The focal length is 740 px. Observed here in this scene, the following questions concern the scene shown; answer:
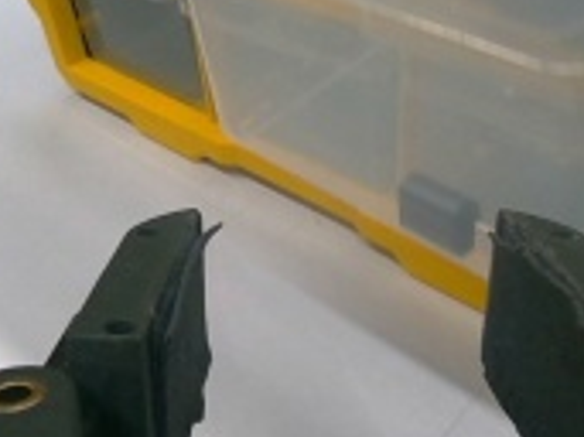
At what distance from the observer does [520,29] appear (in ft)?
0.380

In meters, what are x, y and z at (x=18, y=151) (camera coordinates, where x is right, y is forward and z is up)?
(-0.159, 0.432, 0.038)

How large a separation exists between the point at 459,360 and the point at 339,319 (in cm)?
5.3

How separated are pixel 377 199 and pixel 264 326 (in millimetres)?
145

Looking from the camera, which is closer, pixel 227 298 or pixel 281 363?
pixel 281 363

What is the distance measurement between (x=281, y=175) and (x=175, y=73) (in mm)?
87

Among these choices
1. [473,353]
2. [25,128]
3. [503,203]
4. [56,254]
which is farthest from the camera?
[25,128]

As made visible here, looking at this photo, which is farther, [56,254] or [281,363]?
[56,254]

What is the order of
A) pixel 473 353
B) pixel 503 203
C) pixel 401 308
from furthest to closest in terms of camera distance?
pixel 401 308 → pixel 473 353 → pixel 503 203

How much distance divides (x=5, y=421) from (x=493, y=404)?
0.237m

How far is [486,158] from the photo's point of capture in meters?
0.149

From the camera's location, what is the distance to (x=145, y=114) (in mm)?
415

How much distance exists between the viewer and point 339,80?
16.3 cm

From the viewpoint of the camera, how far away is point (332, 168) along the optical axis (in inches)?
7.43

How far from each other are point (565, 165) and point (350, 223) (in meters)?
0.216

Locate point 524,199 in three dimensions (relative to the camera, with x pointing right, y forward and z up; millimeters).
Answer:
(46, 147, 4)

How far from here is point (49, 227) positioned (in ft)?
1.240

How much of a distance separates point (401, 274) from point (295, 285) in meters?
0.047

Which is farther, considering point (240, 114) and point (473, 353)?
point (473, 353)

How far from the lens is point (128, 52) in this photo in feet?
1.385

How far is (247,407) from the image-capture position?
0.285 m

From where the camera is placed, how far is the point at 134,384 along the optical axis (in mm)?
75

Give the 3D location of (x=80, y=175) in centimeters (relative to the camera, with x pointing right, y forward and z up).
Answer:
(-11.7, 40.9, 2.3)
